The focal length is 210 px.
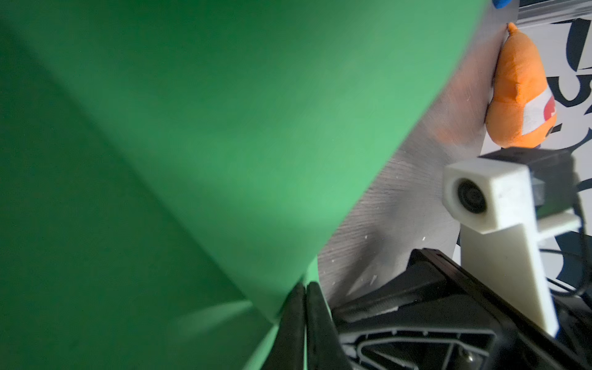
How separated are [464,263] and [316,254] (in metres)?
0.110

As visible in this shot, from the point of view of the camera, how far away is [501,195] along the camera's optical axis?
96 millimetres

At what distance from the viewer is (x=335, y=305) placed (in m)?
0.129

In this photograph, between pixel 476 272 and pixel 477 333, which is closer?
pixel 477 333

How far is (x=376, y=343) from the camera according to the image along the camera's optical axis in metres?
0.111

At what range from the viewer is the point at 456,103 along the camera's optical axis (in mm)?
243

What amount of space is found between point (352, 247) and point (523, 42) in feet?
1.703

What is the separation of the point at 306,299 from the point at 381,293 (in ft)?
0.195

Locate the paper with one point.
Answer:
[192,128]

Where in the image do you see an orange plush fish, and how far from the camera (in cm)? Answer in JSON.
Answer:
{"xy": [519, 89], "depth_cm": 36.5}

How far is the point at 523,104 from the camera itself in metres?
0.372

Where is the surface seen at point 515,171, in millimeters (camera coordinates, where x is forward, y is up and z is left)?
(95, 2, -98)

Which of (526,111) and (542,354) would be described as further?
(526,111)

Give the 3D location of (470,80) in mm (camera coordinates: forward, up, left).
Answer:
(271, 119, -221)

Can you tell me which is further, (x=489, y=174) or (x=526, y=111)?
(x=526, y=111)

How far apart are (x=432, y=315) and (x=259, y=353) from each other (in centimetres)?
8.9

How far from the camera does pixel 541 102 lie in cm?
36.8

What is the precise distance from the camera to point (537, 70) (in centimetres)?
36.0

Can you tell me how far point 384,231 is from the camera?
0.532 feet
